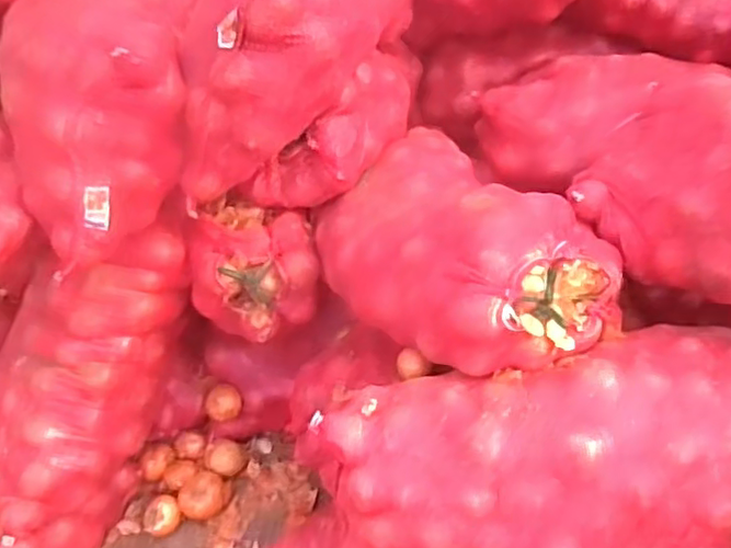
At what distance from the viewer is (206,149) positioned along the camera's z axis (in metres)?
1.30

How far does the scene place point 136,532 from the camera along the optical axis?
1.62m

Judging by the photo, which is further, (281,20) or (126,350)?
(126,350)

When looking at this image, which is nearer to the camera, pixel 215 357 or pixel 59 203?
pixel 59 203

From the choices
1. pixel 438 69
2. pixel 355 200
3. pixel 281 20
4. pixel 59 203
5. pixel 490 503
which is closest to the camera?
pixel 490 503

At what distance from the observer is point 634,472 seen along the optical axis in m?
0.94

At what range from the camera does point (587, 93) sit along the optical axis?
1458 millimetres

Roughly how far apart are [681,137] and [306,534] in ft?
3.39

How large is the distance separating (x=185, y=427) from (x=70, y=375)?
33.2 centimetres

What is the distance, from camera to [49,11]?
1341 millimetres

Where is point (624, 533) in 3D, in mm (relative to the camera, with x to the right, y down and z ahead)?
(379, 380, 952)

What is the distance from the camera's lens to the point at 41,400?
1.46 m

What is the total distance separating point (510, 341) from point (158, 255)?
0.76m

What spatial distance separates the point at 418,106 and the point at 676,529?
1.33m

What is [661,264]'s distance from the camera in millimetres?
1104

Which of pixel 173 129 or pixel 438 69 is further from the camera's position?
pixel 438 69

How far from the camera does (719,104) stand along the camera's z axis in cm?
111.2

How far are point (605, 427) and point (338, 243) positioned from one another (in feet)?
2.10

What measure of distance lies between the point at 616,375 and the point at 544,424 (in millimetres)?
135

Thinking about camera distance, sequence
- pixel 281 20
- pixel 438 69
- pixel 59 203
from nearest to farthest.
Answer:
1. pixel 281 20
2. pixel 59 203
3. pixel 438 69

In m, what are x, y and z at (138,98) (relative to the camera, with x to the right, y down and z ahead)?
(-0.375, -0.297, 1.231)

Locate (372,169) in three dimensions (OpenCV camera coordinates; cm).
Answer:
(2.0, -22.4, 148.6)

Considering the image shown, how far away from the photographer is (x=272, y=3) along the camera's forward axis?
115.6 cm
